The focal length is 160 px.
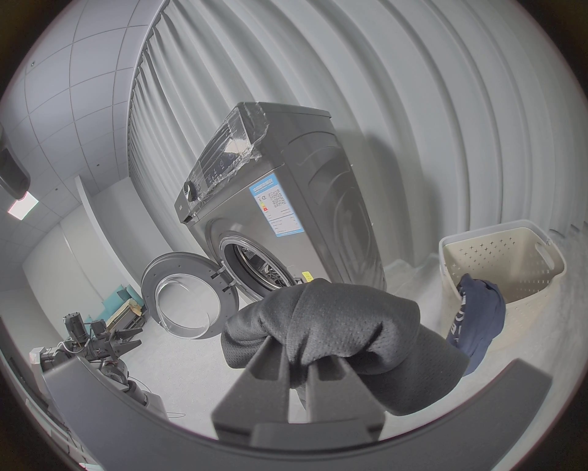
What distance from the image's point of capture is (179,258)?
0.55 m

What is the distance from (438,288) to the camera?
575mm

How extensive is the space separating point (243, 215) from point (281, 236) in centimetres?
10.2

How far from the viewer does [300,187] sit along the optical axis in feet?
0.89

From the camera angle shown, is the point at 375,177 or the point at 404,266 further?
the point at 404,266

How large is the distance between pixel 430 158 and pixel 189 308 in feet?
4.04

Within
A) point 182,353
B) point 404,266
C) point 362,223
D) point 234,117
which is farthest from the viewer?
point 182,353

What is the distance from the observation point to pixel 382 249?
2.738 ft

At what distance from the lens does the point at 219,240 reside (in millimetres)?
524

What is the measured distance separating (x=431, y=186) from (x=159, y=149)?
2393 millimetres

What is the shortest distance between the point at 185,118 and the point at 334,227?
1414 mm

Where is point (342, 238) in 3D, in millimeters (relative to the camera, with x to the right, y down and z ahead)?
(114, 8, 368)

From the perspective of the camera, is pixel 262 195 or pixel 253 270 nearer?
pixel 262 195

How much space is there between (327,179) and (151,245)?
4.32 metres

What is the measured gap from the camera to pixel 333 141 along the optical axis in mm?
442

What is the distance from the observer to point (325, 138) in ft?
1.30

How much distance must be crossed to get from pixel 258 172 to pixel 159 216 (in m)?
3.48

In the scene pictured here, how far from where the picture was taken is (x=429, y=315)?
502 millimetres

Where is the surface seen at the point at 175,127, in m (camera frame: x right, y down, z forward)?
(-1.034, -0.942, 1.019)

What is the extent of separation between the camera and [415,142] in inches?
19.97

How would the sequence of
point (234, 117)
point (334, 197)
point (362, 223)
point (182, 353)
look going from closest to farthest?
point (234, 117) → point (334, 197) → point (362, 223) → point (182, 353)

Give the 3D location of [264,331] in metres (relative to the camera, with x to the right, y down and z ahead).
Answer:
(-0.016, 0.052, 0.078)
